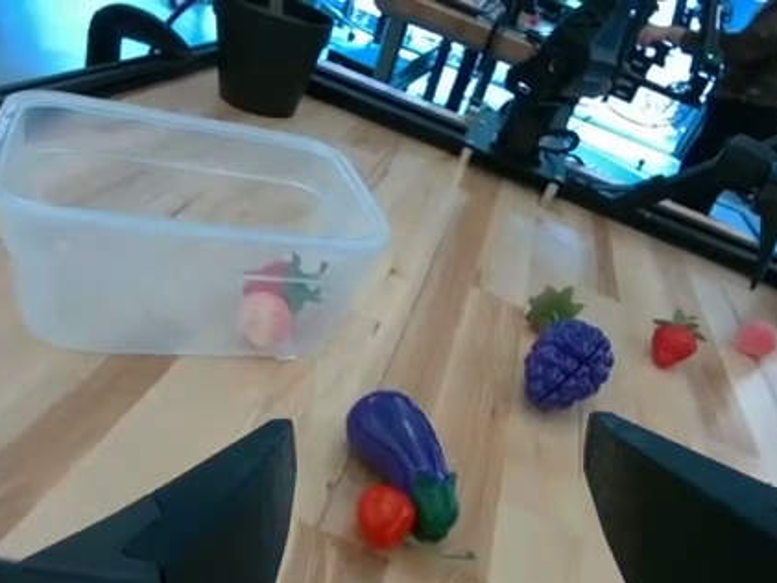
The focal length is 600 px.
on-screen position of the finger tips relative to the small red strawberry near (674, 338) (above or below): Below.
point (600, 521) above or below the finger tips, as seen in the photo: Below.
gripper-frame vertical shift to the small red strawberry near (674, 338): Down by 10 centimetres.
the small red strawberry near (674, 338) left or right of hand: Right.
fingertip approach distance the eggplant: 14 centimetres.
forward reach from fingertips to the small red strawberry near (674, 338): 33 centimetres.
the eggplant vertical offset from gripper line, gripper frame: Down by 8 centimetres.
